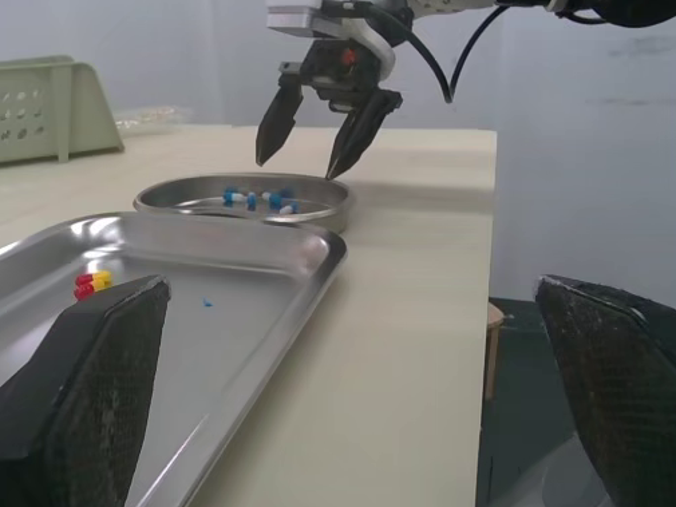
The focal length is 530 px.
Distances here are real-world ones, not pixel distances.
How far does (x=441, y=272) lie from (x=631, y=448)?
0.26m

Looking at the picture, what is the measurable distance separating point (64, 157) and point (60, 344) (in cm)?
66.0

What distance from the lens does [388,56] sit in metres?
0.41

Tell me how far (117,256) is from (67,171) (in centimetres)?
29.9

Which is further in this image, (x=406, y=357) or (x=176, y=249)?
(x=176, y=249)

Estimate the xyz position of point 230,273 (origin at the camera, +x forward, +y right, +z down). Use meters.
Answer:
(0.329, -0.067, 0.012)

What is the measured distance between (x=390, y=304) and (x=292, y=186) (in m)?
0.18

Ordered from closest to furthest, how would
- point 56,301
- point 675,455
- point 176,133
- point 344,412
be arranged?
point 675,455 < point 344,412 < point 56,301 < point 176,133

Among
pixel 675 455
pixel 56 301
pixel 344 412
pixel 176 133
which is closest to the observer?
pixel 675 455

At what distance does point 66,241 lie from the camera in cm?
35.0

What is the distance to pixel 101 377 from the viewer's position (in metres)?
0.07

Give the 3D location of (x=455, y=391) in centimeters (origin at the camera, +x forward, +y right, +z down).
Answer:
(22.8, 5.0, 5.8)

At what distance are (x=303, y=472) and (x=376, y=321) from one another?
0.11 m

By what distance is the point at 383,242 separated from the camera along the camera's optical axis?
374 mm

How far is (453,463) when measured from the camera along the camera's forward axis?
0.631 feet

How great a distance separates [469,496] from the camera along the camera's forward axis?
179 millimetres

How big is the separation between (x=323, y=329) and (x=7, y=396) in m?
0.21

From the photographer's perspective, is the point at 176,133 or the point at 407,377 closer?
the point at 407,377

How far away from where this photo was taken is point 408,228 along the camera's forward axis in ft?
1.30

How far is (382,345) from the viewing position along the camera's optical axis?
0.26 metres

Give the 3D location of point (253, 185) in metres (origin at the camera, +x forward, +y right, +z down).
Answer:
(0.456, -0.073, -0.060)

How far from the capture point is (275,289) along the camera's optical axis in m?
0.31
